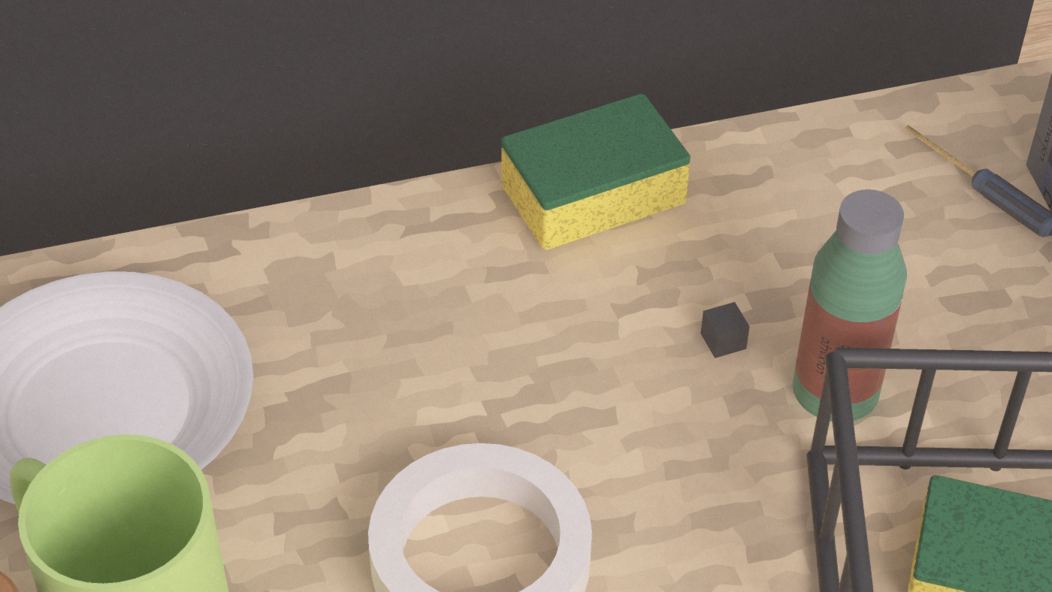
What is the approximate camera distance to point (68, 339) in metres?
1.013

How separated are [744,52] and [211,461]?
0.514 meters

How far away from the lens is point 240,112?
1217 mm

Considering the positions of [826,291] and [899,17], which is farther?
[899,17]

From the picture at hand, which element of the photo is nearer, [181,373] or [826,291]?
[826,291]

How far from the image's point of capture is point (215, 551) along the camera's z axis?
82.8 centimetres

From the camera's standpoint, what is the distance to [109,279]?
40.30 inches

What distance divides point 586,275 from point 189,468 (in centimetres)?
30.2

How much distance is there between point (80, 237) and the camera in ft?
4.127

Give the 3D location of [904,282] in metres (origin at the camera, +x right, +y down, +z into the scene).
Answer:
(0.182, -0.006, 0.929)

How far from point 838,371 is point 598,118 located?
0.828ft

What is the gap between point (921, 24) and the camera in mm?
1327

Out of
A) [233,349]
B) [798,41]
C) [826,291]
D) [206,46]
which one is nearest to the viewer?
[826,291]

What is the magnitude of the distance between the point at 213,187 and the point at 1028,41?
1640mm

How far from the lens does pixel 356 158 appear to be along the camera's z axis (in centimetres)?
127.4

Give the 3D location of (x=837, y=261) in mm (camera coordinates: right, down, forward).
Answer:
(148, -17, 919)

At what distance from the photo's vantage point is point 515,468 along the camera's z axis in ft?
3.078

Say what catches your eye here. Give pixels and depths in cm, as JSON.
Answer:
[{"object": "mug", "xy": [118, 519], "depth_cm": 87.5}, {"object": "bottle", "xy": [853, 298], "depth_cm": 92.1}]
